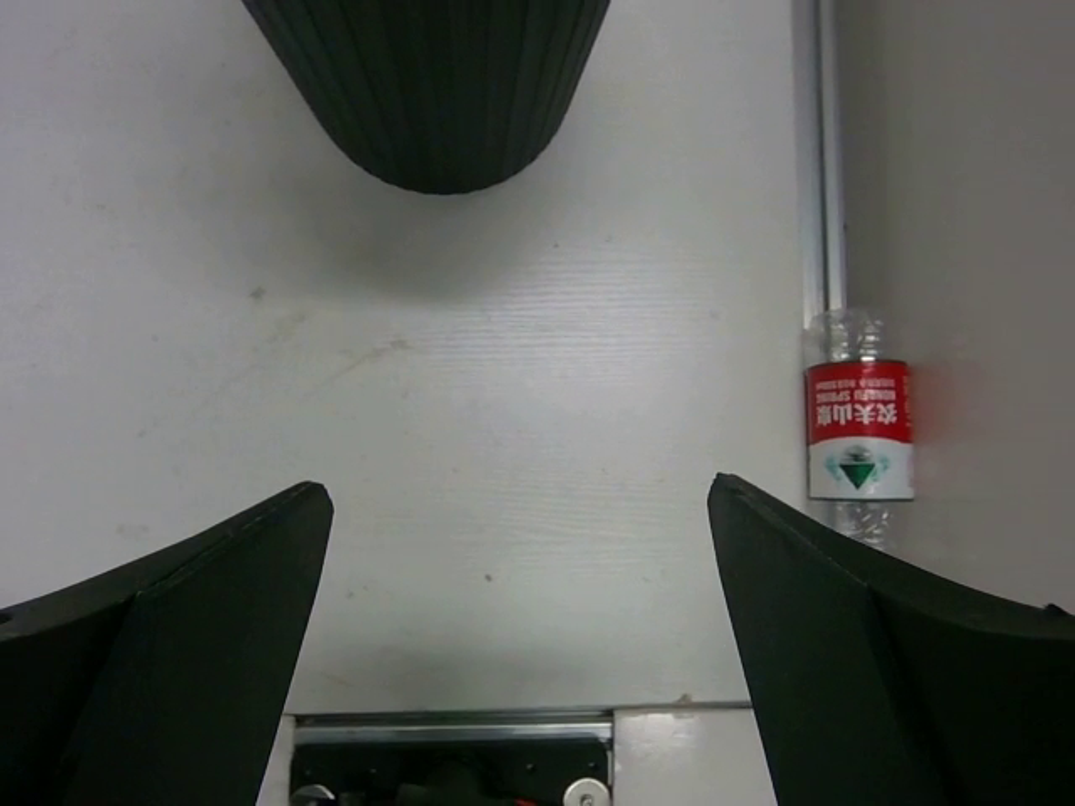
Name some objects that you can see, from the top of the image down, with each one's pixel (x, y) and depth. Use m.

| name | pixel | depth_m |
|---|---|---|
| black ribbed trash can | [424, 96] | 0.310 |
| plastic water bottle | [857, 395] | 0.421 |

